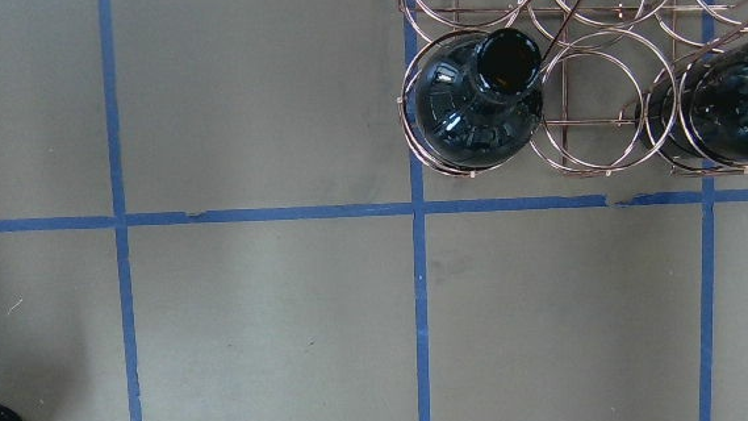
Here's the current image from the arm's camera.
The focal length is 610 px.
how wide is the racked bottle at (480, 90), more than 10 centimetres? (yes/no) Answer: no
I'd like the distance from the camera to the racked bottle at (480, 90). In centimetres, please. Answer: It's 24.2 centimetres away.
